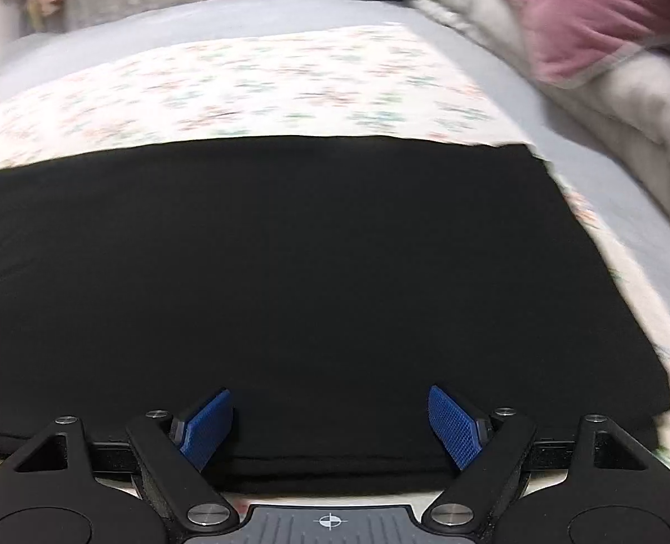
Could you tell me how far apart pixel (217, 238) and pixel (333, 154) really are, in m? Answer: My estimate is 0.087 m.
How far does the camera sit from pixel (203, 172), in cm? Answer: About 22.5 cm.
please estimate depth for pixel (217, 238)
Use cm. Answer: 18.9 cm, roughly.
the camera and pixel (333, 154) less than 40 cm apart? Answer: Yes
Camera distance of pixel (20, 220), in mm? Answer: 207 mm or so.
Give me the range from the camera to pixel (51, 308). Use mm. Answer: Depth: 162 mm.
